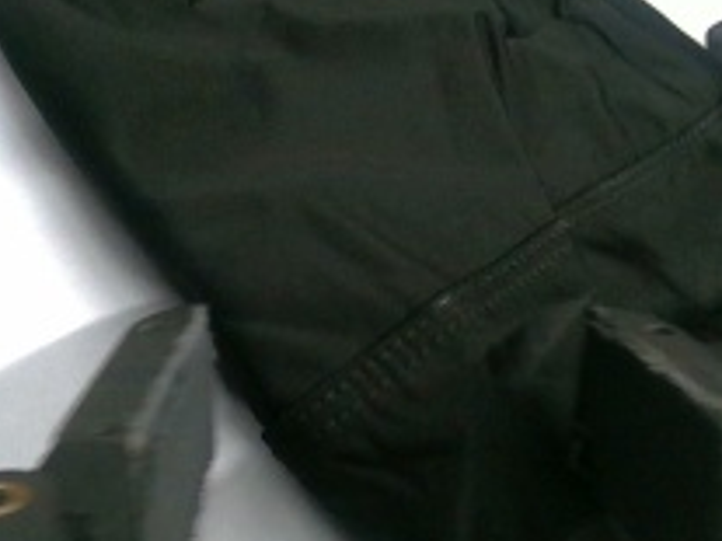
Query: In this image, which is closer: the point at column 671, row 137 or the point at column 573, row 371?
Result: point at column 573, row 371
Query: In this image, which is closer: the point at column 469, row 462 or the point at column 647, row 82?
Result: point at column 469, row 462
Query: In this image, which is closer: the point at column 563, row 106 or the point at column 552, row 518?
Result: point at column 552, row 518
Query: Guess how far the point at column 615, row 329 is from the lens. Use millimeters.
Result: 93
